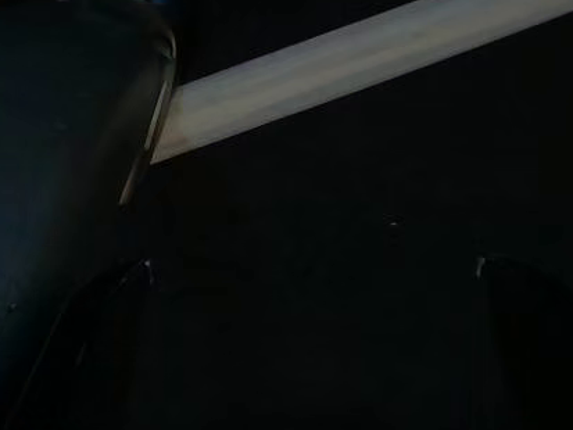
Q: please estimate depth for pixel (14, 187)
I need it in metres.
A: Roughly 0.089 metres from the viewpoint.
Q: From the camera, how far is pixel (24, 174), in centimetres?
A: 9.1 centimetres.
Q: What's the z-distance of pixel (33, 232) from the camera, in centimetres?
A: Estimated at 8.7 centimetres.
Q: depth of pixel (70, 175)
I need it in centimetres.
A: 9.6 centimetres or so.
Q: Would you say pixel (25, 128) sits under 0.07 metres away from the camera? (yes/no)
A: No
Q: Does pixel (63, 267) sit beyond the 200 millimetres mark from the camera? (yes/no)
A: No
